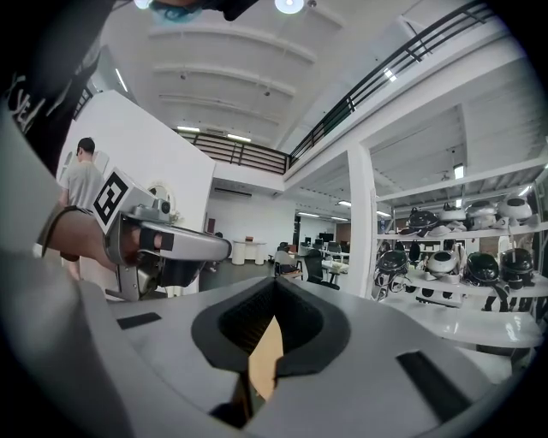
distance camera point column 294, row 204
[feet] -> 17.1 ft.
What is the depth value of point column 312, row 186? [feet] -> 12.5 ft.
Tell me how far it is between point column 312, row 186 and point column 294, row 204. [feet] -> 5.0 ft.
